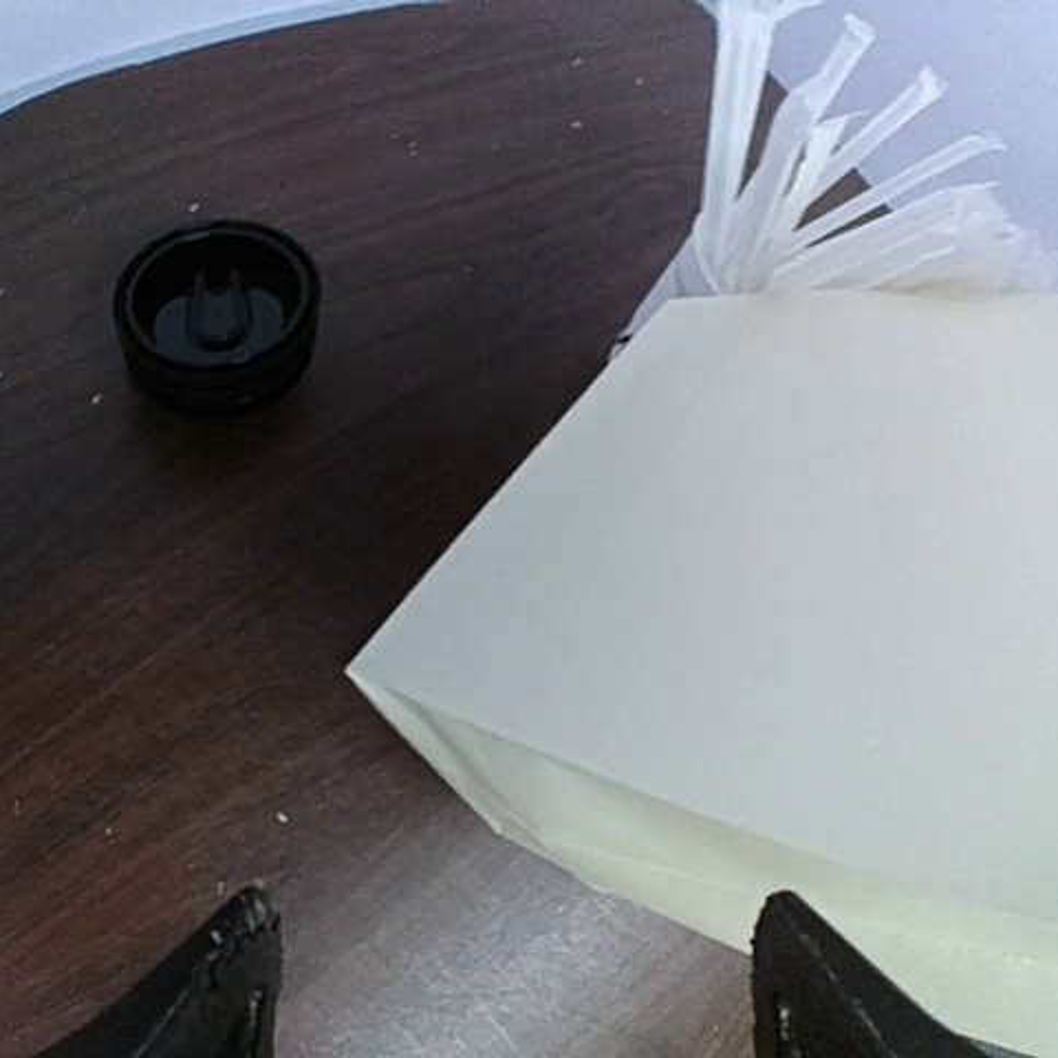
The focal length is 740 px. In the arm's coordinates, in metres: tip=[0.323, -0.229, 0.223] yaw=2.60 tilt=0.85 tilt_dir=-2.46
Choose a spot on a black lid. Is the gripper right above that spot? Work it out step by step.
Black lid: pixel (214, 298)
Going straight down, the gripper lands at: (330, 851)
Offset right in the picture ≈ -0.079 m
Offset up in the picture ≈ 0.226 m
Picture right, in the arm's axes = (cos(yaw), sin(yaw)) = (cos(2.60), sin(2.60)) = (-0.857, 0.516)
Picture up, in the arm's axes = (-sin(yaw), cos(yaw)) = (-0.516, -0.857)
Move = offset right × picture right + offset up × picture up = -0.079 × (-0.857, 0.516) + 0.226 × (-0.516, -0.857) = (-0.049, -0.234) m
Target = tip + move = (0.323, -0.229) + (-0.049, -0.234) = (0.274, -0.463) m
Distance to move = √((-0.049)² + (-0.234)²) = 0.239 m
Lined up (within 0.02 m)? 0.239 ≥ 0.02, so no
